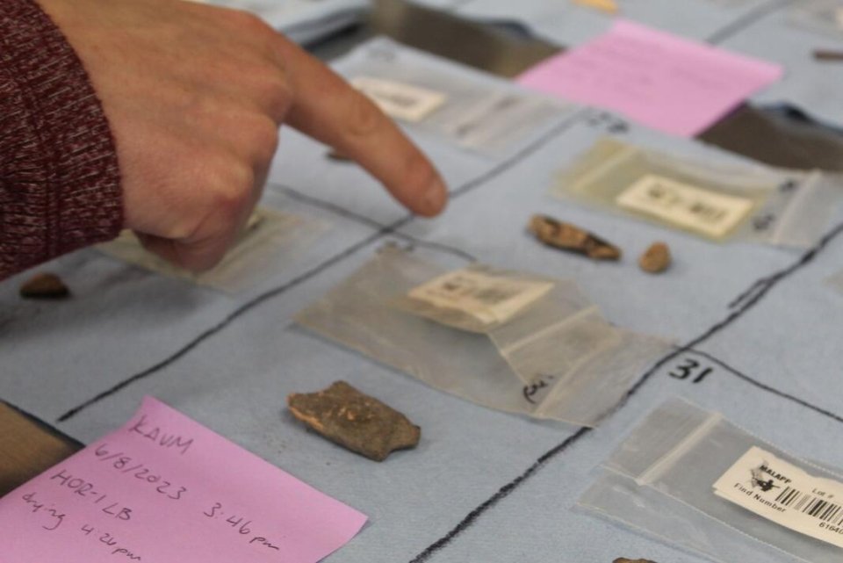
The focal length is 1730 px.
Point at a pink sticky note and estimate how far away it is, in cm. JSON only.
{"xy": [652, 78], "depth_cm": 73.3}
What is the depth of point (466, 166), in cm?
66.6
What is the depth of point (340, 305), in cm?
57.1
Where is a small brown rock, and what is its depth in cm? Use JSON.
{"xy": [354, 420], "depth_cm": 50.8}
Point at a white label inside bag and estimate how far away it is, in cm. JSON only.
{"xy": [480, 293], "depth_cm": 56.4}
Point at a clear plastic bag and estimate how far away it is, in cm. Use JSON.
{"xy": [467, 350], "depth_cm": 54.4}
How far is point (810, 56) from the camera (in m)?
0.751
